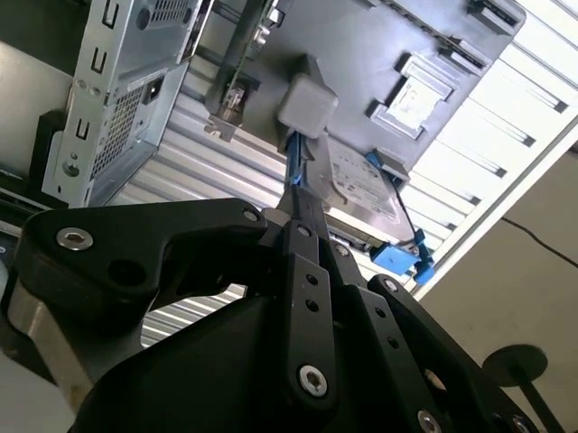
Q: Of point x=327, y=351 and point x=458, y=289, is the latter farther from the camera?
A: Yep
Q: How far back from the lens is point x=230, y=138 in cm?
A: 23.5 cm
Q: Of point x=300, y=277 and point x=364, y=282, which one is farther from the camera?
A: Point x=364, y=282
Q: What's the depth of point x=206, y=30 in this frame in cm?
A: 31.3 cm
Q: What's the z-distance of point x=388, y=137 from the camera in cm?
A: 35.5 cm
